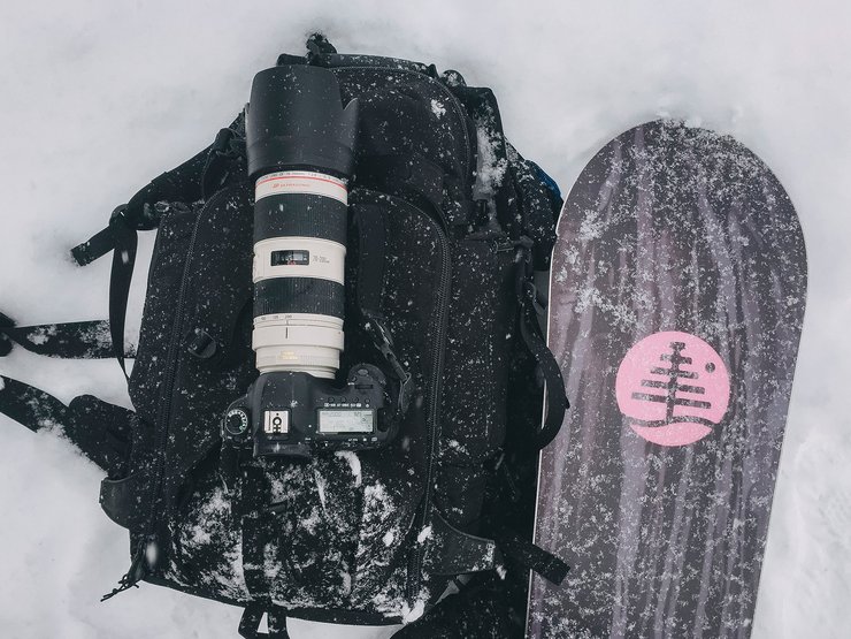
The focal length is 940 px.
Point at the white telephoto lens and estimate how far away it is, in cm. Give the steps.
Pixel: (300, 272)
Endpoints: (298, 371), (300, 170)
Size in pixels = √((300 - 298)² + (371 - 170)²) = 201 px
True size ≈ 18.5 cm
Depth = focal length × true size / size in pixels = 940 × 18.5 / 201 = 86.5 cm
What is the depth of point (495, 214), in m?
1.083
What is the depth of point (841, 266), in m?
1.150
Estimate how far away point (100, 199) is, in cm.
117.5
